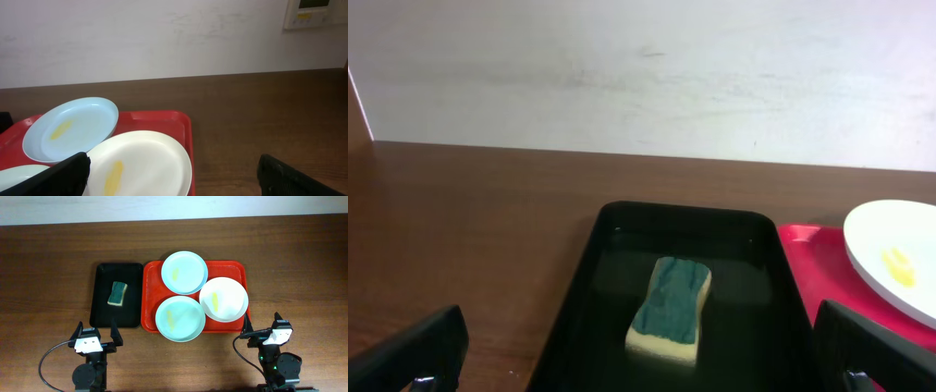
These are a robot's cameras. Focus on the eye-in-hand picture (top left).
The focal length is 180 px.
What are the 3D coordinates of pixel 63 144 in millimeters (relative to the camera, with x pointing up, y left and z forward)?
(-95, 219, 353)

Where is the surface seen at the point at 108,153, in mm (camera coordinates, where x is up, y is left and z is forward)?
(-101, 116, 318)

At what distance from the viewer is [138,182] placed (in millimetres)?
272

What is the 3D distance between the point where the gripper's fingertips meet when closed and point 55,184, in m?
0.053

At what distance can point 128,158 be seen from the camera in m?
0.312

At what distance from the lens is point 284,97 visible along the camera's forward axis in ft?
1.515

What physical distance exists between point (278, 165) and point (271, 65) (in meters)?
0.623

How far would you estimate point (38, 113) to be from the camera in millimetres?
481

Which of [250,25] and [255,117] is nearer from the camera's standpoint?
[255,117]

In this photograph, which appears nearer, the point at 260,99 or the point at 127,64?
the point at 260,99

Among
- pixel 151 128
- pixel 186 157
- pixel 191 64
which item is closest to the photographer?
pixel 186 157

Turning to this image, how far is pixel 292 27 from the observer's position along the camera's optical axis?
544 millimetres

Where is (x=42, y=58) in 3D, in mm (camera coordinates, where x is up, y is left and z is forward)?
(133, 446, 600)

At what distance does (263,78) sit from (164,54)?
333 millimetres

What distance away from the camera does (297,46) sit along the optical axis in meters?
0.574

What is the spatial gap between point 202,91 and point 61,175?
1.559ft

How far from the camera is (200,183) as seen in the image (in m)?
0.267

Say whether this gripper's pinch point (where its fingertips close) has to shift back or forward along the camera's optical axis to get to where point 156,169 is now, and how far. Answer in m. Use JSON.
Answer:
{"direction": "forward", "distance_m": 0.194}

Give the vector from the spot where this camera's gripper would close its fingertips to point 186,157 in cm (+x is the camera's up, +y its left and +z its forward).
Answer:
(-6.4, -2.3, 19.4)

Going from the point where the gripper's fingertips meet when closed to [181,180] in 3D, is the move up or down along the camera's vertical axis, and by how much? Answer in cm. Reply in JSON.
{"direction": "down", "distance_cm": 8.9}

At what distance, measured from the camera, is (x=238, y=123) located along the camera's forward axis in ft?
1.264

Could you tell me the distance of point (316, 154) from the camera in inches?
11.68

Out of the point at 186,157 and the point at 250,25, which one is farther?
the point at 250,25

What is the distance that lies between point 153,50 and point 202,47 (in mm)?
163

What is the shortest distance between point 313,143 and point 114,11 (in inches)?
23.25

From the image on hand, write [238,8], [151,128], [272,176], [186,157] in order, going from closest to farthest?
[272,176] → [186,157] → [151,128] → [238,8]

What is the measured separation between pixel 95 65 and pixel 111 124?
309mm
